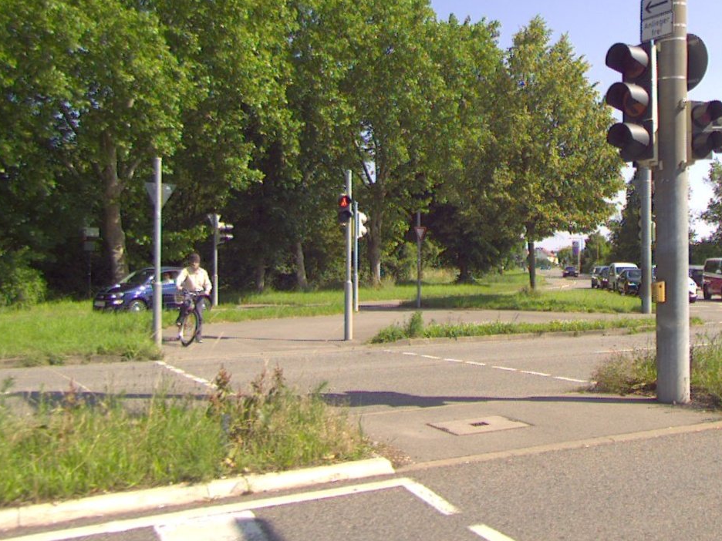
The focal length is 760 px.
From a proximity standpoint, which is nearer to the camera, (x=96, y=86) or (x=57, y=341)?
(x=57, y=341)

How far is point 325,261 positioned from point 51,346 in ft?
179

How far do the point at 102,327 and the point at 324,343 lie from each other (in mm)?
4026

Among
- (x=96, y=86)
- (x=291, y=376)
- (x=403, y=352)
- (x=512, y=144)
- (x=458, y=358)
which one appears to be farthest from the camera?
(x=512, y=144)

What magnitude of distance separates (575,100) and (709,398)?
19.8m

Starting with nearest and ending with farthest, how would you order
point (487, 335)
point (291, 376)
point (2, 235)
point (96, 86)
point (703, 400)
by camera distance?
point (703, 400) → point (291, 376) → point (487, 335) → point (96, 86) → point (2, 235)

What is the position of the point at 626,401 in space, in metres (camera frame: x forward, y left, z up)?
(7.35, -2.62, -1.24)

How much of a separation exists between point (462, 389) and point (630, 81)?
3529 mm

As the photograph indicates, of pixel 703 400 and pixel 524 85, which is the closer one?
pixel 703 400

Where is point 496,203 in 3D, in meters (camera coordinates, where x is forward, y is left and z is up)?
(25.08, -4.56, 2.14)

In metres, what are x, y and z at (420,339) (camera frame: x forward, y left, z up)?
(15.57, -1.25, -1.35)

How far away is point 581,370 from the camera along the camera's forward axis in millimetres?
9692

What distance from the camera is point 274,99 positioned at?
29.4 meters

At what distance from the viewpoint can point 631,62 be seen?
7259 mm

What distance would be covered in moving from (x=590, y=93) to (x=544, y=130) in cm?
237

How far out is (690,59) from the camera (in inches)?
294

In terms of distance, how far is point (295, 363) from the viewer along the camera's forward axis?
11.4 metres

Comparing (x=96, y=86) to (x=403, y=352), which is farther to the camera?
(x=96, y=86)

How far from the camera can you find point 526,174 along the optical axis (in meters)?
24.8

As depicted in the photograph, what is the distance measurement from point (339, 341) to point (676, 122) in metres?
8.98

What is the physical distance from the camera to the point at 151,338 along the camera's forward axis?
1416 cm

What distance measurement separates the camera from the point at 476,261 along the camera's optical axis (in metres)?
56.2

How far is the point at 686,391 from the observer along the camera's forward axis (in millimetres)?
7624
